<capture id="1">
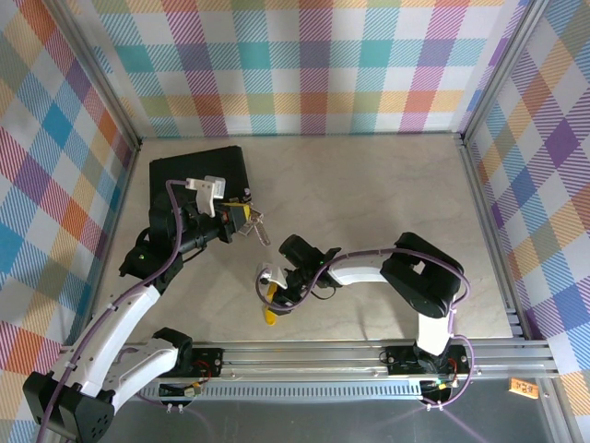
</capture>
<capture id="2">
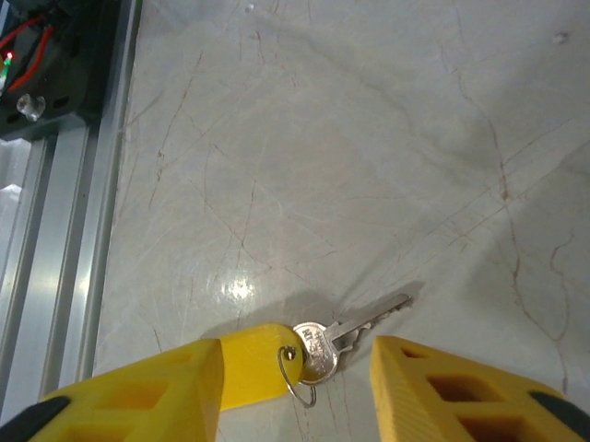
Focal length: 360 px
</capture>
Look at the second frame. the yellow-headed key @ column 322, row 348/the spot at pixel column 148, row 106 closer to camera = the yellow-headed key @ column 322, row 348
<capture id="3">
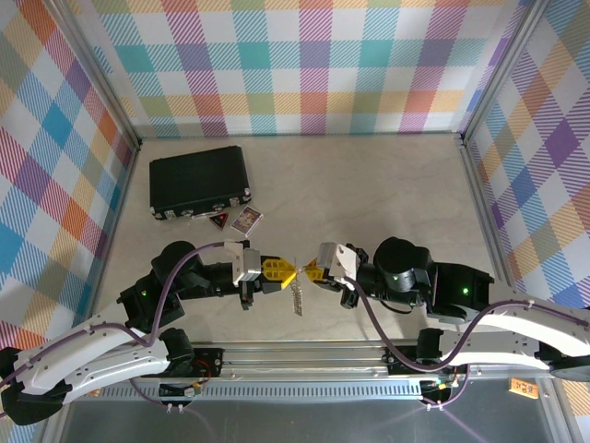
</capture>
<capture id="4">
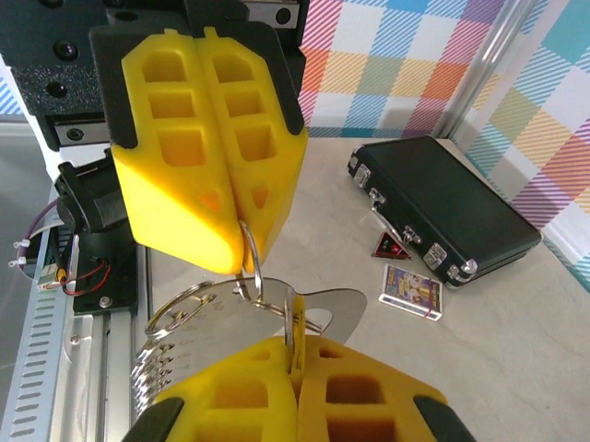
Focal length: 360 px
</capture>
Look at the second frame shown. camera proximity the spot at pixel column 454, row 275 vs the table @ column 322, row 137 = the spot at pixel column 454, row 275
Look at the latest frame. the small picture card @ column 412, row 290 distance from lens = 52.2 centimetres
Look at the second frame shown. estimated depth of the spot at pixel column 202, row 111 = 15.6 centimetres
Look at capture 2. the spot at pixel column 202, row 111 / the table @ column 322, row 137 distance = 5.9 centimetres
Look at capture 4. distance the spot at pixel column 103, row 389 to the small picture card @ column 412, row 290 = 40.7 centimetres
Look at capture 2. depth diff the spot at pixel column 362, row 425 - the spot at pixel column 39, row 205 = -8.1 centimetres
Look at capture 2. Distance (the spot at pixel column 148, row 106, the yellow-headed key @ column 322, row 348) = 13.6 centimetres
